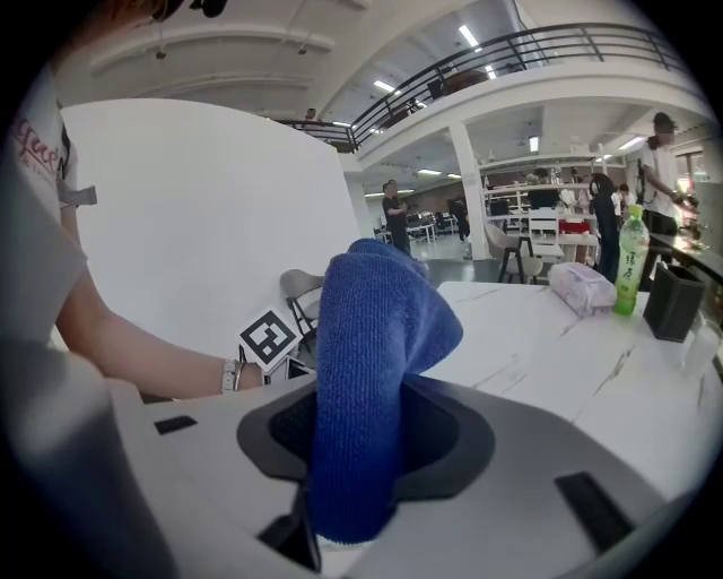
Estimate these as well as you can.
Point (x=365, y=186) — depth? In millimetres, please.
4887mm
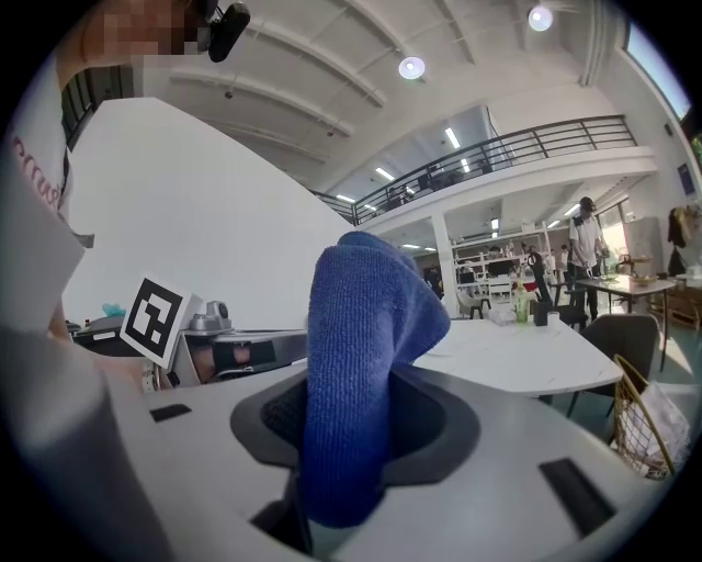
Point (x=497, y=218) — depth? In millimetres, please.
3470mm
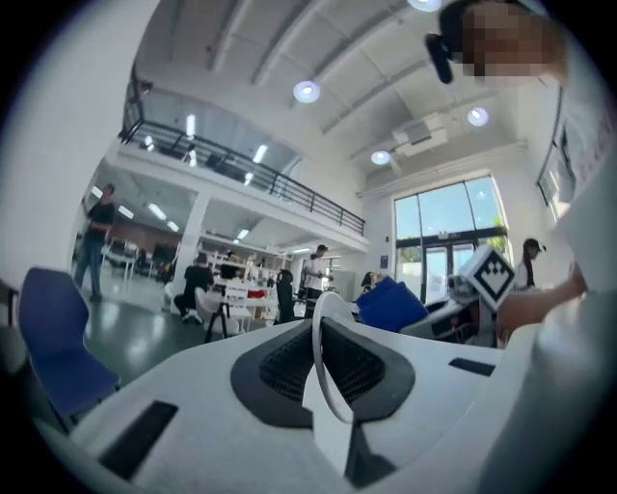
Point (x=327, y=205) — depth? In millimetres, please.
4643mm
